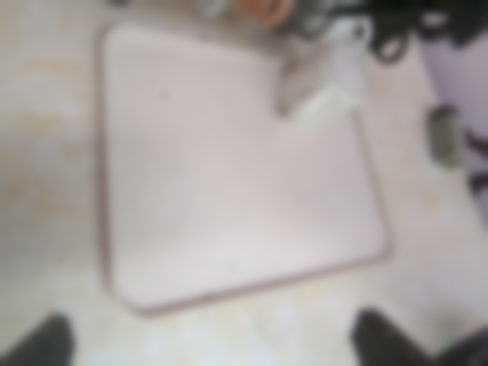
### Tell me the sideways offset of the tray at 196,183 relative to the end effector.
left 1.3 cm

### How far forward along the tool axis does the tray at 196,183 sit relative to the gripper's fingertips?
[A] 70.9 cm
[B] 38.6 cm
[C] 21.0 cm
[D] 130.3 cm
[C]

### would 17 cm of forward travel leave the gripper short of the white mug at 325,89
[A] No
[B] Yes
[B]

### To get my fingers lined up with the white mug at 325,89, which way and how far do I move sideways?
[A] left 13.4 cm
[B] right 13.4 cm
[B]

